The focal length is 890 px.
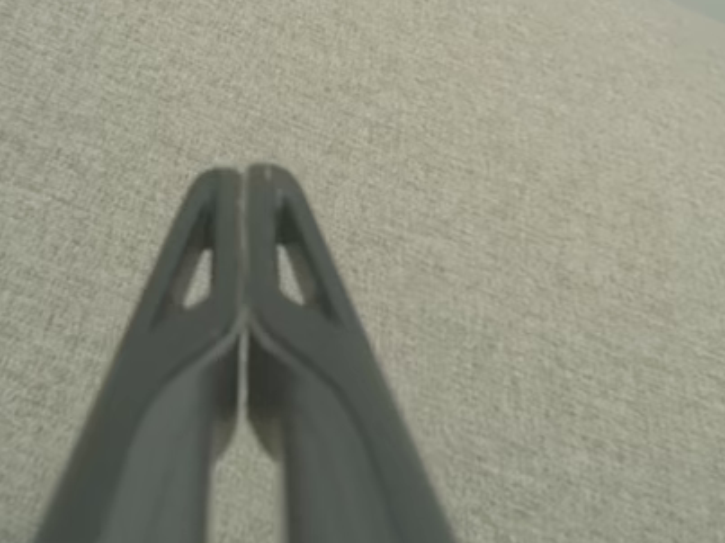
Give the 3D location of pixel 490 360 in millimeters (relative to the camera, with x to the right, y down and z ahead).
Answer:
(30, 20, 220)

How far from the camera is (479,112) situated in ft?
0.925

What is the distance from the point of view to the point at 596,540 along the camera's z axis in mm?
206

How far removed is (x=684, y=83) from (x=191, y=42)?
21.5cm

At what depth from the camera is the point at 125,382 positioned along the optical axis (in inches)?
2.89

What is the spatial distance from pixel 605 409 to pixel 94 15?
16.6 cm

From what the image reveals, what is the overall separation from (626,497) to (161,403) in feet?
0.550

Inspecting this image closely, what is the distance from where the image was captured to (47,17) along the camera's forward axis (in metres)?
0.221

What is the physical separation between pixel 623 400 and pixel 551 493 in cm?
3.8

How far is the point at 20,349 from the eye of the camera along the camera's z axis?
16.7 centimetres

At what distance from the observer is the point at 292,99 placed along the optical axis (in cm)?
24.5

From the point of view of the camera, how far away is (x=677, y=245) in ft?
0.927

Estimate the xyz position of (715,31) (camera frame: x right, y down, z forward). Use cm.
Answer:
(16.8, -11.6, 43.7)

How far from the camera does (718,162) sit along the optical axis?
1.074ft

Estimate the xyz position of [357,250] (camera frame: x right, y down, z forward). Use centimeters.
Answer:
(-0.1, -0.6, 22.1)

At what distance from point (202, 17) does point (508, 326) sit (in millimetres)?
122

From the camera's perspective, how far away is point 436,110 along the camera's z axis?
0.273 meters

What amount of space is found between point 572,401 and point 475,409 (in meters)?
0.028
